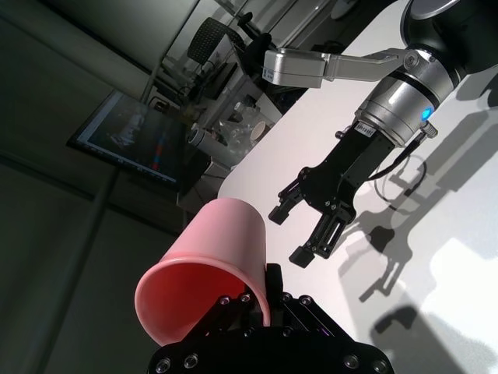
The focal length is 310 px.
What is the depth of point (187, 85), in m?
2.392
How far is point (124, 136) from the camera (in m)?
1.117
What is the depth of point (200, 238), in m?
0.155
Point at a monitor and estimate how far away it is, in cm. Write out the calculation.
Location: (133, 144)
Edge pixels: (90, 117), (183, 154)
Apparent size = sqrt((183 - 90)^2 + (154 - 117)^2) = 100 px
True size: about 36.2 cm
Depth = focal length * true size / apparent size = 310 * 36.2 / 100 = 112.2 cm
